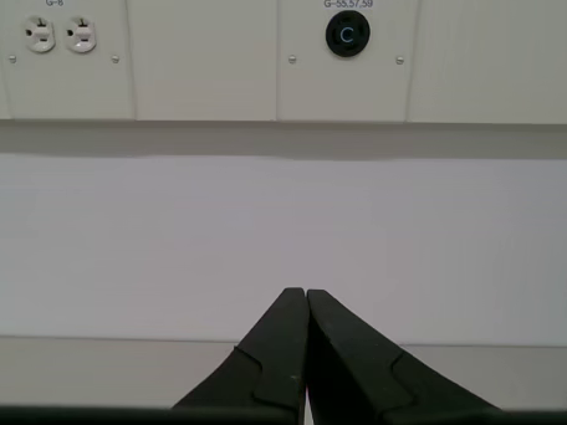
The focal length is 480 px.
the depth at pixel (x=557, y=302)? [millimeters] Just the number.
546
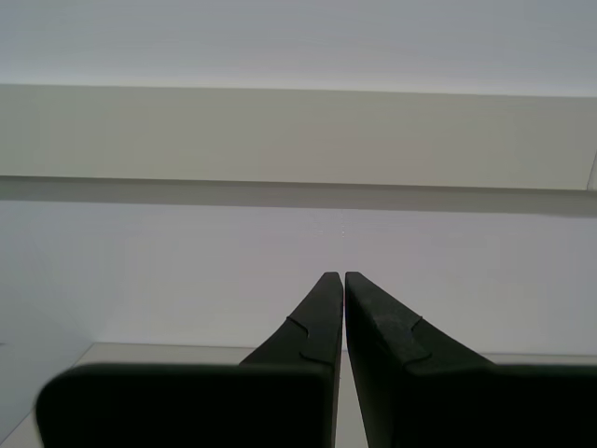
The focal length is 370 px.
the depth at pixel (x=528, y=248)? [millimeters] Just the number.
555
